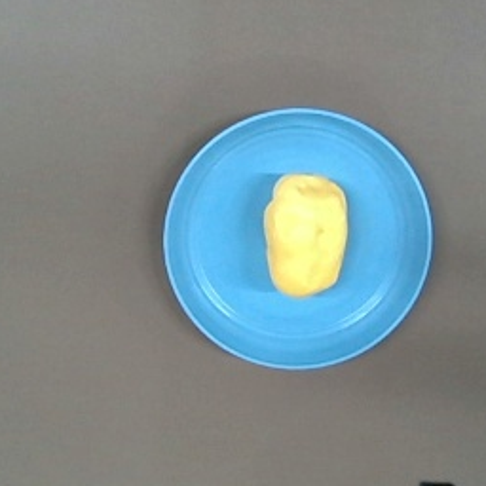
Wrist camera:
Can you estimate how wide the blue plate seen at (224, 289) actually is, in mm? 199 millimeters.
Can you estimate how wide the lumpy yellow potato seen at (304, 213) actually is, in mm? 56 millimeters.
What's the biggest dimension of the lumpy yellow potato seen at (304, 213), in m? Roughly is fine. 0.08 meters.
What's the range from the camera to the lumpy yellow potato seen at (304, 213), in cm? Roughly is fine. 51 centimeters.
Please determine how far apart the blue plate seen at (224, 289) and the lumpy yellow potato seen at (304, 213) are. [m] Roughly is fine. 0.10 meters.
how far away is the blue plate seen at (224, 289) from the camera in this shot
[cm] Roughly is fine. 56 centimeters.
